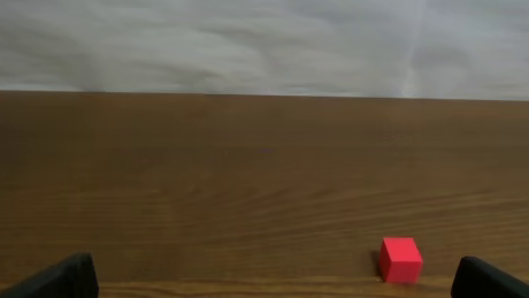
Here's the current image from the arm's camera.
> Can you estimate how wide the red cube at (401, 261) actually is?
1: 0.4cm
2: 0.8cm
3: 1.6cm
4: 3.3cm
4
